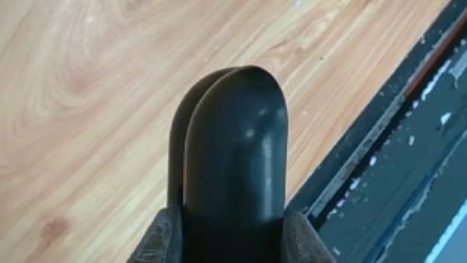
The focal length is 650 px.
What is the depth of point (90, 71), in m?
0.334
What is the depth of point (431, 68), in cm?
50.5
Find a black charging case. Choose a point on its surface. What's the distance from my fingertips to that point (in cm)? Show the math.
Where the fingertips would meet: pixel (235, 222), depth ≈ 14.9 cm
Black charging case: pixel (238, 142), depth ≈ 13.2 cm
Forward = object depth - fingertip depth = 13.2 - 14.9 = -1.7 cm
Right of the fingertips ≈ 0.1 cm
Down from the fingertips ≈ -1.8 cm
Total distance = sqrt(forward^2 + right^2 + down^2) = sqrt((-1.7)^2 + 0.1^2 + (-1.8)^2) = 2.5 cm
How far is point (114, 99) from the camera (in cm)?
34.6
